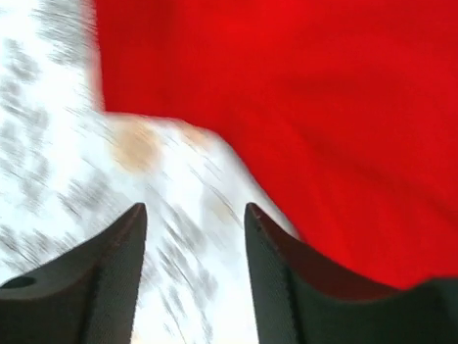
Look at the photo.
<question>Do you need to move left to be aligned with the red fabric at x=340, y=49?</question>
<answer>nope</answer>
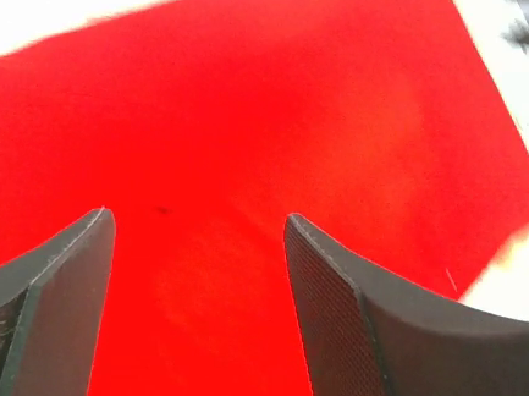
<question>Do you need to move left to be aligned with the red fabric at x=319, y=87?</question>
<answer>nope</answer>
